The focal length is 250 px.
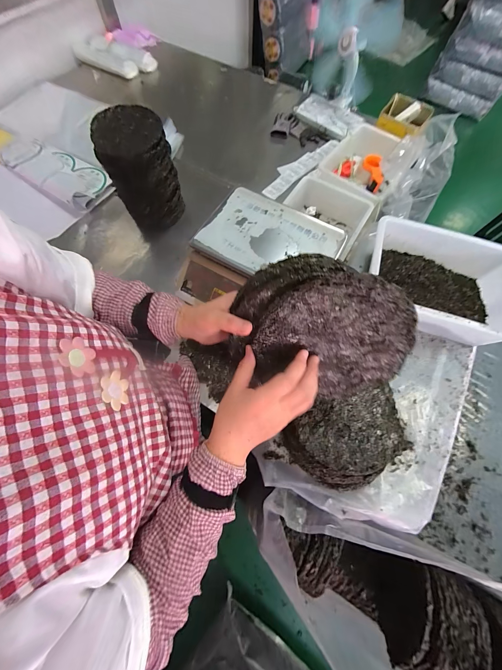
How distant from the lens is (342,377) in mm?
354

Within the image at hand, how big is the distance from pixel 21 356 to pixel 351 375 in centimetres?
36.4

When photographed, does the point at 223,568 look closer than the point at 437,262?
No

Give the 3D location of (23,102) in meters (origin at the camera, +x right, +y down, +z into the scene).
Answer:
(-1.084, -1.107, 1.194)

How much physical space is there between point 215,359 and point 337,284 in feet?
1.668

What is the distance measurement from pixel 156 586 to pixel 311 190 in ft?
3.578

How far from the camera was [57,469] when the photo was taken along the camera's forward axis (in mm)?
198

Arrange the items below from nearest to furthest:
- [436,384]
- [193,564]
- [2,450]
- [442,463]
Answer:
[2,450] < [193,564] < [442,463] < [436,384]

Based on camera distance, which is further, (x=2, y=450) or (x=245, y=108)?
(x=245, y=108)

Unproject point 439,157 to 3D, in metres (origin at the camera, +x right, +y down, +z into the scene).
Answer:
(0.843, -0.793, 1.119)

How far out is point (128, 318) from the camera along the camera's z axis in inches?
15.01

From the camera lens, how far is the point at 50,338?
0.761 feet

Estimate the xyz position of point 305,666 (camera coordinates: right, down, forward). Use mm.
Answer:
(197, 1202, 911)

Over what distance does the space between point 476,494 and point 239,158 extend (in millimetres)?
1488

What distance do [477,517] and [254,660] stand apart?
0.901 m

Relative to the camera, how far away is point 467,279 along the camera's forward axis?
0.720 metres

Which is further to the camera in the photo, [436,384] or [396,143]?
[396,143]

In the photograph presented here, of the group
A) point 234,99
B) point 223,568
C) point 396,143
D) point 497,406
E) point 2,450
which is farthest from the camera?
point 234,99

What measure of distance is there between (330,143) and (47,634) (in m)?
1.501

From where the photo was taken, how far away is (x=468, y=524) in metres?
0.580

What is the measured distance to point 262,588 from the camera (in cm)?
108.2

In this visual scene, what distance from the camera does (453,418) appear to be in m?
0.584

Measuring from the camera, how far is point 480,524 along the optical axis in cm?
57.8
